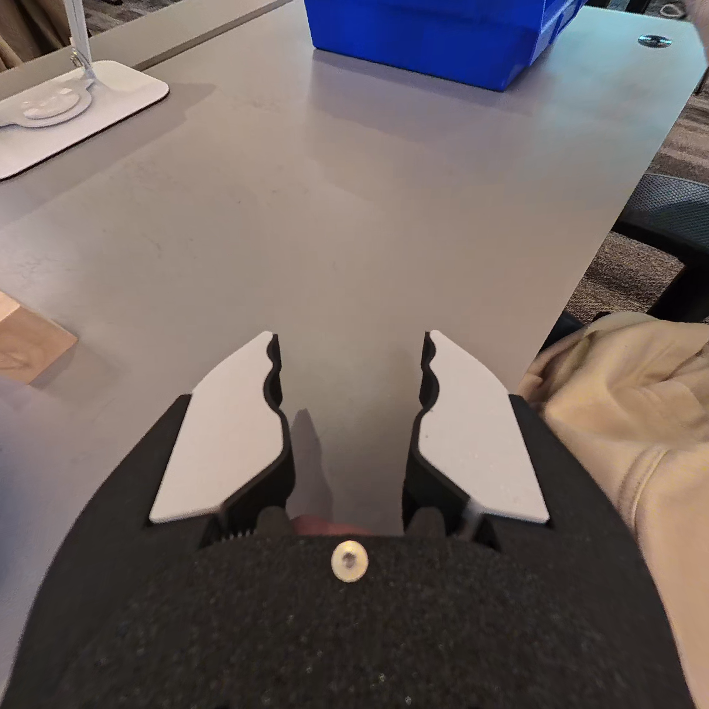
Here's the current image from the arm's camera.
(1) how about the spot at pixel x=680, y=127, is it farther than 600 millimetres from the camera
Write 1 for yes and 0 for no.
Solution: 1
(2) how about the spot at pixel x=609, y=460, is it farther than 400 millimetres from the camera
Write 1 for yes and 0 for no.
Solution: 0
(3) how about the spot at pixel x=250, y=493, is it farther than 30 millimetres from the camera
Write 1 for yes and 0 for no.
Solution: 1
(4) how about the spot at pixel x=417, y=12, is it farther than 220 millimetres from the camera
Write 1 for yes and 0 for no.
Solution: 1
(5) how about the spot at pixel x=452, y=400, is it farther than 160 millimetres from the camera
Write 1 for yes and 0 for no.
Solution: 0
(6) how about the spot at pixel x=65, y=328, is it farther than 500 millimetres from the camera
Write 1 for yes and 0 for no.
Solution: 0
